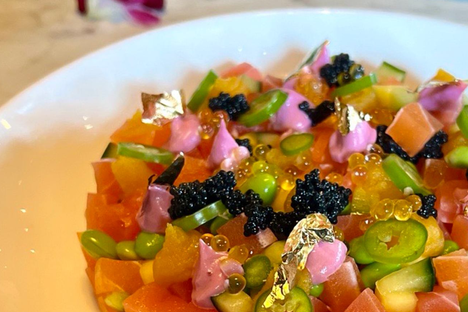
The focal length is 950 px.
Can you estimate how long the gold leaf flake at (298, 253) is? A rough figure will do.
3cm

